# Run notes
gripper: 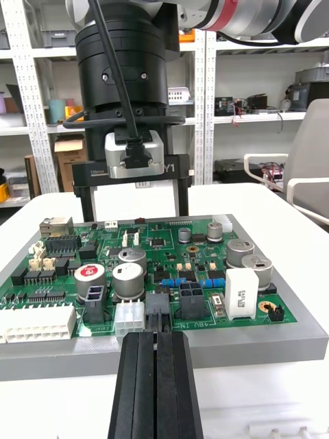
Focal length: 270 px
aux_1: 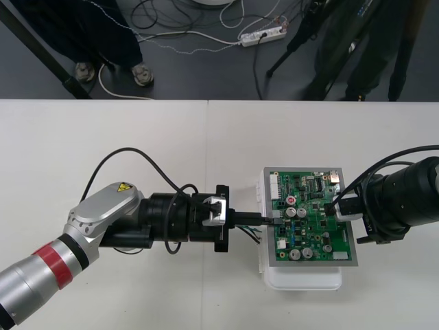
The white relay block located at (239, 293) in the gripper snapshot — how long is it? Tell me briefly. Estimated 26 mm.
